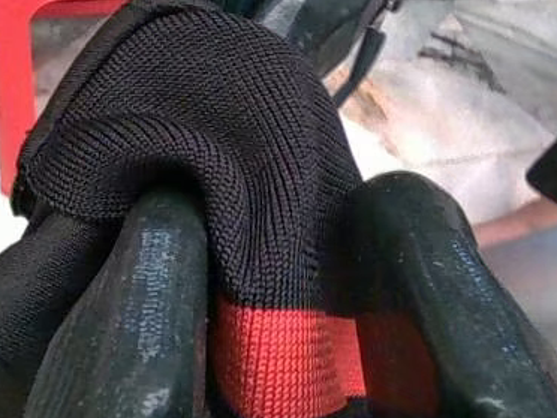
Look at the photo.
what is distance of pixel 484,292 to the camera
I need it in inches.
Approx. 3in
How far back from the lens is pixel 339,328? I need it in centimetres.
Approx. 9cm
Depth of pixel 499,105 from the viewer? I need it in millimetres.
Approx. 1217mm
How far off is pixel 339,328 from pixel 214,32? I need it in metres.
Approx. 0.05m
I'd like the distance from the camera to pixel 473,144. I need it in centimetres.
Approx. 115cm
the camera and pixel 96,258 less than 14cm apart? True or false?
True
